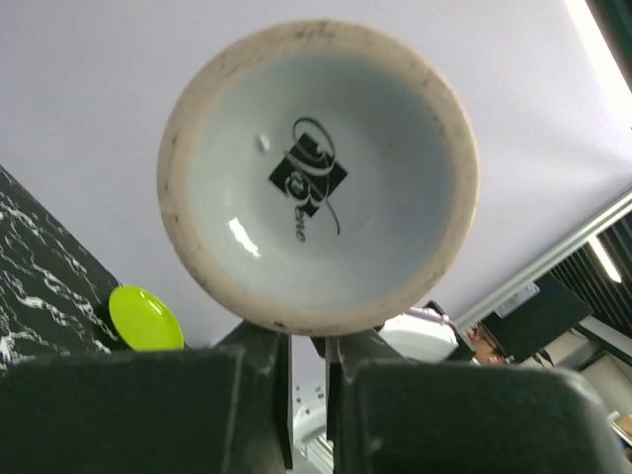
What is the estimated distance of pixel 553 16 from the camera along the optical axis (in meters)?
0.68

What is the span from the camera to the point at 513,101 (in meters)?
0.71

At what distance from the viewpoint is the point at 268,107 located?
0.256 ft

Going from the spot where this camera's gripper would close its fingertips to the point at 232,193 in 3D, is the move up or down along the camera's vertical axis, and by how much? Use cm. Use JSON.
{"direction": "up", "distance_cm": 3.0}

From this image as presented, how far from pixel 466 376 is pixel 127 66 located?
0.77 meters

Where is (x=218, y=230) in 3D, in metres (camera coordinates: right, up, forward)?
(-0.021, 0.002, 0.083)

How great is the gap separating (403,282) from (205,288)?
0.04 metres

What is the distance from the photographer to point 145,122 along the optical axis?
2.207ft

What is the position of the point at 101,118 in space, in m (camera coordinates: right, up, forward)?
(-0.377, 0.212, 0.665)

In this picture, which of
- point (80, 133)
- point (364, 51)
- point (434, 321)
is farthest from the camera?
point (80, 133)

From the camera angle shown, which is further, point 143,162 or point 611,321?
point 611,321

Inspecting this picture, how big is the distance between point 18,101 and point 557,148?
38.81 inches

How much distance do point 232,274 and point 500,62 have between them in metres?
0.78

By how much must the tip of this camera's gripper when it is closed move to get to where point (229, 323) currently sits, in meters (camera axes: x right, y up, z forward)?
(-0.176, -0.148, 0.628)

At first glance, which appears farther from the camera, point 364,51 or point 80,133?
point 80,133

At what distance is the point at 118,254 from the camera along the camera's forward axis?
0.72 meters

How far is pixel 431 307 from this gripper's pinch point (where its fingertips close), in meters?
0.44

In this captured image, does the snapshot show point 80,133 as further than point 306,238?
Yes

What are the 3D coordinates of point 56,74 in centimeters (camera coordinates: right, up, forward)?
(-44.2, 28.1, 64.5)

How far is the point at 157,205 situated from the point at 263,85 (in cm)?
69.3

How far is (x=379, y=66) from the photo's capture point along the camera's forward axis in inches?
2.81

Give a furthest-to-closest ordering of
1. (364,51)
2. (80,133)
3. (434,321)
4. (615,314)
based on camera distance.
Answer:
(615,314) > (80,133) > (434,321) > (364,51)

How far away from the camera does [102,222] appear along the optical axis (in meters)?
0.70

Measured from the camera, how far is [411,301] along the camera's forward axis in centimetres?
8.4

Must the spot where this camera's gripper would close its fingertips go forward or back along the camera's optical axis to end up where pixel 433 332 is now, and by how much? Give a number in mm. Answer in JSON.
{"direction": "forward", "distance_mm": 324}

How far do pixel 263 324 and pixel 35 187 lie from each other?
0.75 m

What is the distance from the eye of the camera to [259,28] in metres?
0.65
